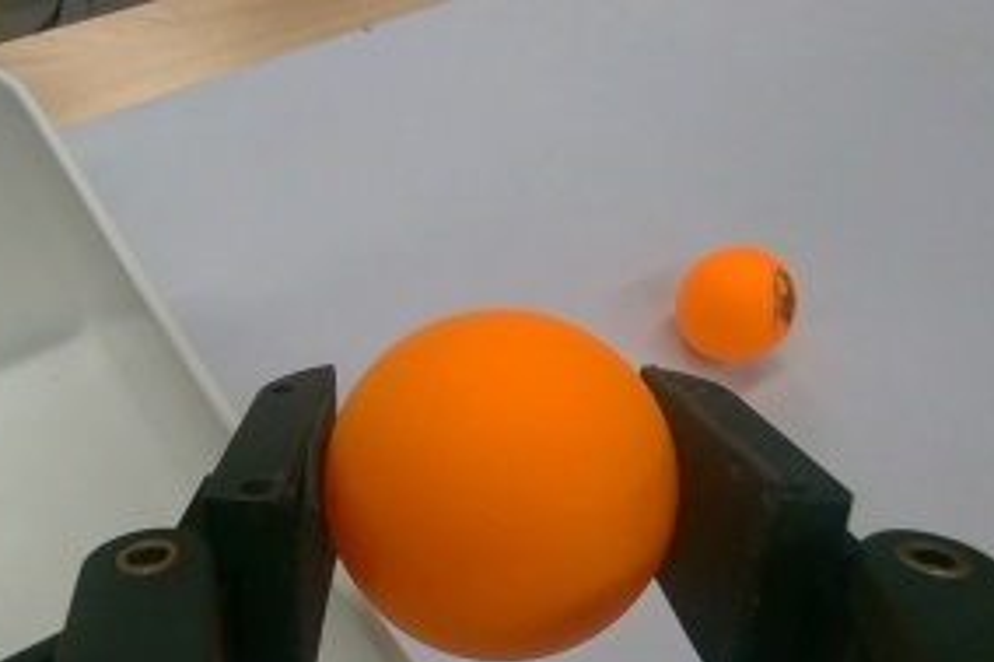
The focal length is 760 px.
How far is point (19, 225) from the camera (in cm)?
22.6
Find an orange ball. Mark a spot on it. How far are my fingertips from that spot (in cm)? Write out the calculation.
Where the fingertips would meet: pixel (474, 471), depth ≈ 11.4 cm
Orange ball: pixel (736, 295), depth ≈ 25.5 cm
Ahead = object depth − fingertip depth = 25.5 − 11.4 = 14.1 cm
Right of the fingertips ≈ 10.1 cm
Down from the fingertips ≈ -4.9 cm
Straight-line distance = √(ahead² + right² + down²) = √(14.1² + 10.1² + (-4.9)²) = 18.0 cm
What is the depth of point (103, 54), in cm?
38.3
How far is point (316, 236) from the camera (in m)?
0.300
